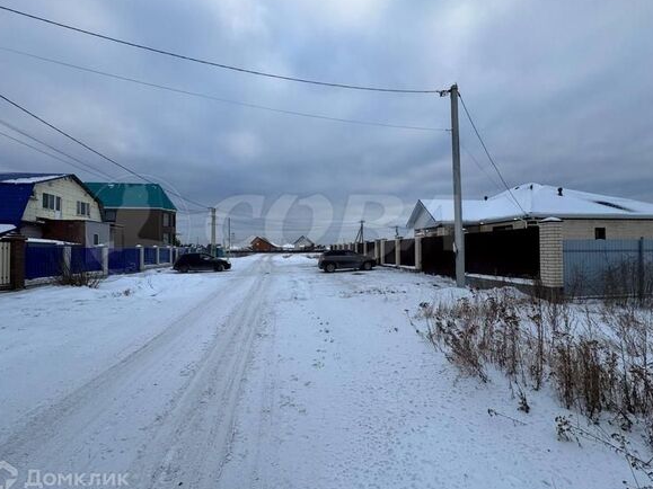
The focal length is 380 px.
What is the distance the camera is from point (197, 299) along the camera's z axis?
38.9ft

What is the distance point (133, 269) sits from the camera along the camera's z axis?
26.1 meters

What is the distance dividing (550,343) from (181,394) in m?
4.69

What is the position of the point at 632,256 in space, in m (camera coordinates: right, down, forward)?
(8.60, 0.34, 11.05)

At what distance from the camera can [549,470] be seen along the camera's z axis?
9.50ft

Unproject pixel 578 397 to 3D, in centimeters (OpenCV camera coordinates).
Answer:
(255, 156, 397)

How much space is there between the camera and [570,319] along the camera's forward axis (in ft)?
24.4

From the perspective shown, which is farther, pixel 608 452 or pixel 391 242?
pixel 391 242

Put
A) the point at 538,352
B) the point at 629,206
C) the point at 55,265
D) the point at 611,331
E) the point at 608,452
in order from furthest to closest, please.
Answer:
the point at 629,206
the point at 55,265
the point at 611,331
the point at 538,352
the point at 608,452

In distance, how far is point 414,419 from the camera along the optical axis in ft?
12.0

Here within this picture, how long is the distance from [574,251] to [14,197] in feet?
101

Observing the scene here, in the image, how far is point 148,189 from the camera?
171 feet

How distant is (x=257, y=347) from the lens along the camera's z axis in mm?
6017

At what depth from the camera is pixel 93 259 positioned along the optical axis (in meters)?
20.1

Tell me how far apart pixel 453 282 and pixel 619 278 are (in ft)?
20.0

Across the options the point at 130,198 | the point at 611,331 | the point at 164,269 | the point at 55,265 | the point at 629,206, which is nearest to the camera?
the point at 611,331

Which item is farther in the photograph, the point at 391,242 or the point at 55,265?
the point at 391,242

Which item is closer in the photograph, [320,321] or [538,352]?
[538,352]

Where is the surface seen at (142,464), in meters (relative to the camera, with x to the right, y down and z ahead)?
(-1.37, 1.64, 2.81)

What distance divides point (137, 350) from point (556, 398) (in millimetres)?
5627

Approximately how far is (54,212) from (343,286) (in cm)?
2590

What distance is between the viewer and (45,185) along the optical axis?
2725 centimetres

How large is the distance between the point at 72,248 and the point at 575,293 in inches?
784
